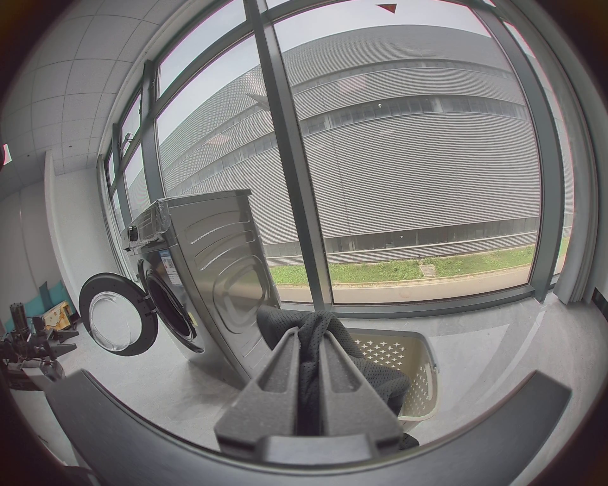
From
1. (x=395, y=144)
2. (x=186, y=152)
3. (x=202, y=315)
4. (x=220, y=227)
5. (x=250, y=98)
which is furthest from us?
(x=186, y=152)

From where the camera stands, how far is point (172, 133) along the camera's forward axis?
1.077 metres

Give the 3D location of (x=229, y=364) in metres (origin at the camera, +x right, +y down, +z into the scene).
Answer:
(-0.269, 0.435, 0.468)

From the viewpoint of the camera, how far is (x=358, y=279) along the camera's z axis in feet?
3.015

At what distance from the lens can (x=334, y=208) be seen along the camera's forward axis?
0.827m

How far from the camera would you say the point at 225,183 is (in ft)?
3.328

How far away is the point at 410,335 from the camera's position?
1.240 ft

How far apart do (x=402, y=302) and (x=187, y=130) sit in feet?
6.574

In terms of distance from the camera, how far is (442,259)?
0.711 meters

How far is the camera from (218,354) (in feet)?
1.521

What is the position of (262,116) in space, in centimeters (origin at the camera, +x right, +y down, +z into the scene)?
(-23.8, -71.3, 77.4)

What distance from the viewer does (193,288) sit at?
395mm

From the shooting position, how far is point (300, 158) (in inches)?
28.93

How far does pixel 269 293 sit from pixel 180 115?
1650 millimetres

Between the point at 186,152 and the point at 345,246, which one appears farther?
the point at 186,152

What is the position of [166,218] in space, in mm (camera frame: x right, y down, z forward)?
(-354, -61, 342)

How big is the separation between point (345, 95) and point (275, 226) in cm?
79.2

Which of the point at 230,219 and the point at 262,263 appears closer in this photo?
the point at 230,219

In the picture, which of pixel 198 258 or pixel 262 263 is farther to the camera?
pixel 262 263

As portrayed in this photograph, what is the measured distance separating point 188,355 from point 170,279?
640 millimetres

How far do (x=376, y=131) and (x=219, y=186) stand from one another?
1015 millimetres

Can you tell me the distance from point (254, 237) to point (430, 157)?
0.861 metres

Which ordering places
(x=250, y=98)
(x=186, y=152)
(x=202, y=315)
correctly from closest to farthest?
(x=202, y=315), (x=250, y=98), (x=186, y=152)
